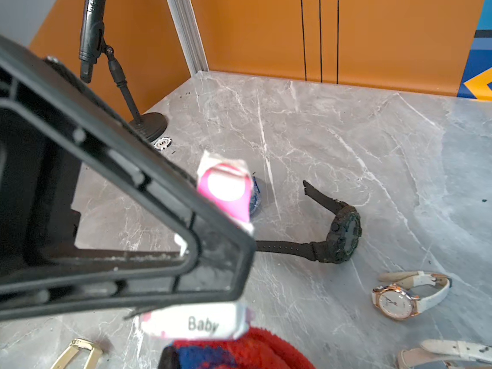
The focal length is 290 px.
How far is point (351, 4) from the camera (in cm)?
50.5
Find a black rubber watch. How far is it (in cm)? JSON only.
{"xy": [333, 250], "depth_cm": 29.8}
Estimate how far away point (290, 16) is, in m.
0.593
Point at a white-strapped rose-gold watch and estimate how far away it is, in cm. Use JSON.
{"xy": [399, 304], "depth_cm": 26.5}
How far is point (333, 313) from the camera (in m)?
0.291
